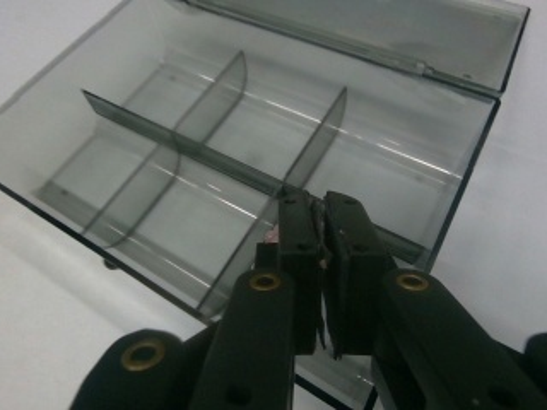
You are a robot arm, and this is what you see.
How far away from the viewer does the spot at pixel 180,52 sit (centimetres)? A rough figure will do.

22 cm.

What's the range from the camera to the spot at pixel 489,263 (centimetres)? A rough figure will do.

16 cm.

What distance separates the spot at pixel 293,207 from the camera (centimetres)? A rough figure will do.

10 cm.

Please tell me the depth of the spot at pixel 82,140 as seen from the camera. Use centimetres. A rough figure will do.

20 cm.

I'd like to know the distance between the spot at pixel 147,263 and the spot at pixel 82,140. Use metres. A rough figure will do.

0.08 m.

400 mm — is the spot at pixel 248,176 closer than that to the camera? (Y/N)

Y.

